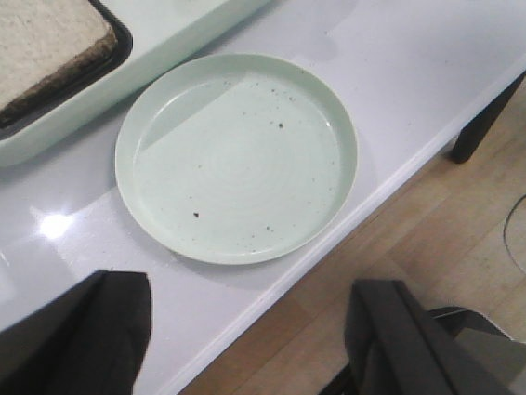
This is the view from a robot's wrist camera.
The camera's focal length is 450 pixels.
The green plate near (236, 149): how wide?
7.2 inches.

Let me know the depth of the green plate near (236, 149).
14.4 inches.

